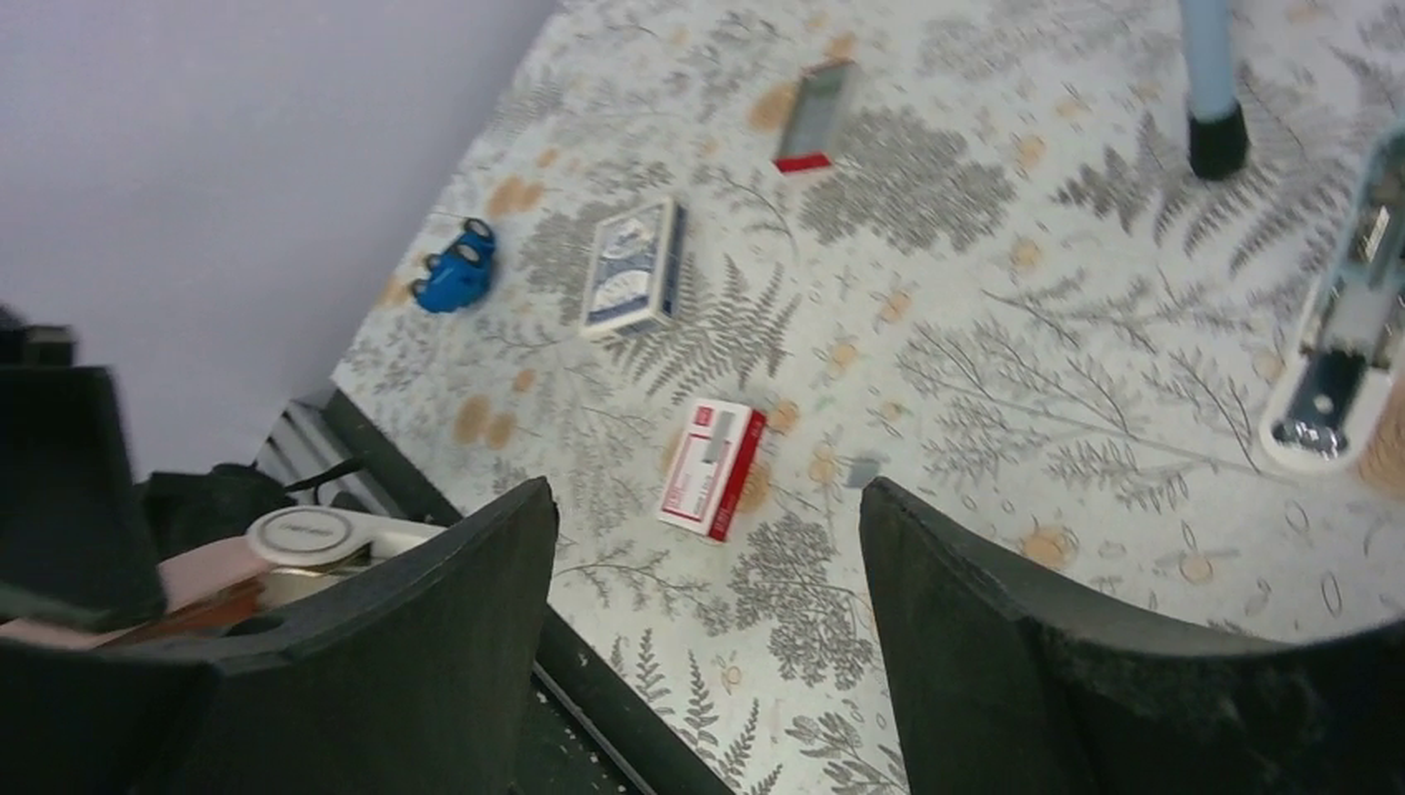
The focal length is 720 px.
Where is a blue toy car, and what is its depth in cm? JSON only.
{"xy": [456, 282], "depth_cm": 54.7}
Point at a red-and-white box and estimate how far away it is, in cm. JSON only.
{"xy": [709, 467], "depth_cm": 35.8}
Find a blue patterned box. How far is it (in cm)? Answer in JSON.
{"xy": [632, 285], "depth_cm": 44.5}
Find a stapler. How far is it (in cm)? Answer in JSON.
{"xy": [1344, 356], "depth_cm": 22.4}
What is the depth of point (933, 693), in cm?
10.0
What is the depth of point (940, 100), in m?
0.385
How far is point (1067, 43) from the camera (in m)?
0.351
